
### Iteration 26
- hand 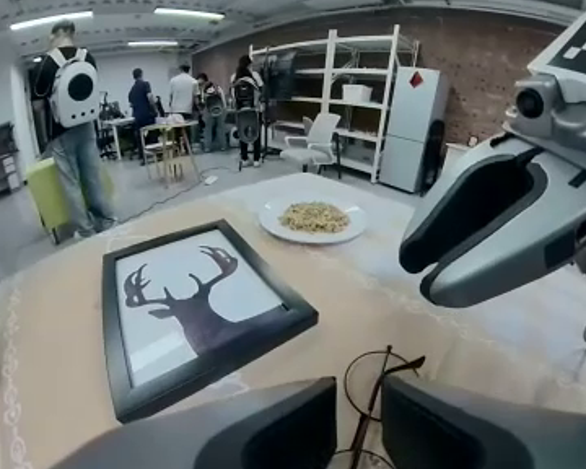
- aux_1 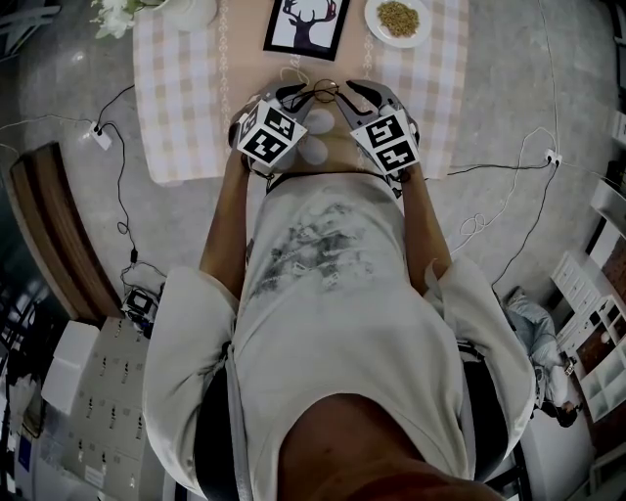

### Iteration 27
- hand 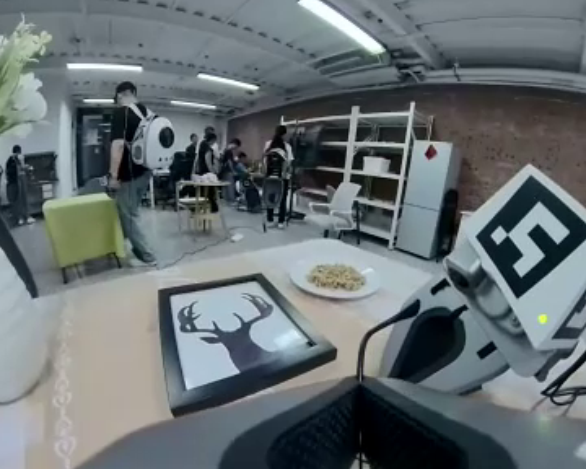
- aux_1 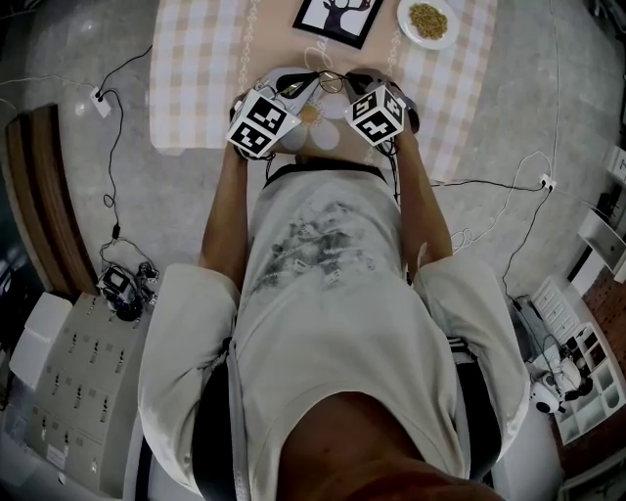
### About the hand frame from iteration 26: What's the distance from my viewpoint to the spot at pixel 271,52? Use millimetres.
3576 millimetres

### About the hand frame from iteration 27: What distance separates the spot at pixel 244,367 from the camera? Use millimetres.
203 millimetres

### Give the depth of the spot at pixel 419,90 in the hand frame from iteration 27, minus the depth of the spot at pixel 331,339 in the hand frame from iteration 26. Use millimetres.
2810 millimetres

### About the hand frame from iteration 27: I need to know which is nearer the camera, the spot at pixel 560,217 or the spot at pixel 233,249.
the spot at pixel 560,217

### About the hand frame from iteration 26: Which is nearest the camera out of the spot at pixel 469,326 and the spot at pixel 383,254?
the spot at pixel 469,326

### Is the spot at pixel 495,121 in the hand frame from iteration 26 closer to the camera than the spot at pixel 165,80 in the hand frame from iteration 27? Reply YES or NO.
YES

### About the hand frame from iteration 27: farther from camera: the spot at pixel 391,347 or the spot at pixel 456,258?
the spot at pixel 391,347

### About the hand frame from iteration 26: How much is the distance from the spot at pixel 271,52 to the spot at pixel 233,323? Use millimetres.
4555 millimetres

